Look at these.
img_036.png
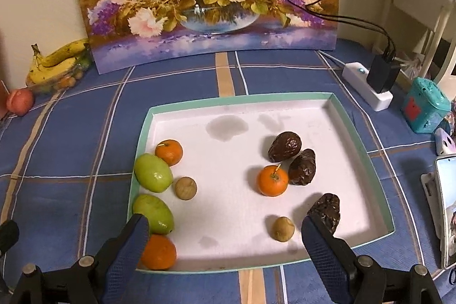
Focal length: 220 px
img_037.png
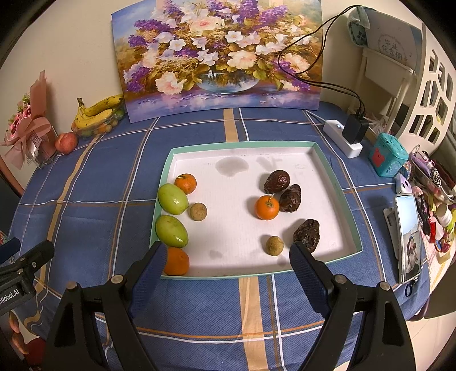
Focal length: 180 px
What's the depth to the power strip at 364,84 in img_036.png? Maybe 33.1 cm.
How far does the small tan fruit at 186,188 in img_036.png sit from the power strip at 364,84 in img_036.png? That's roughly 36.1 cm.
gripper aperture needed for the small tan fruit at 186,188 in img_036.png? I'd put it at 2.7 cm.
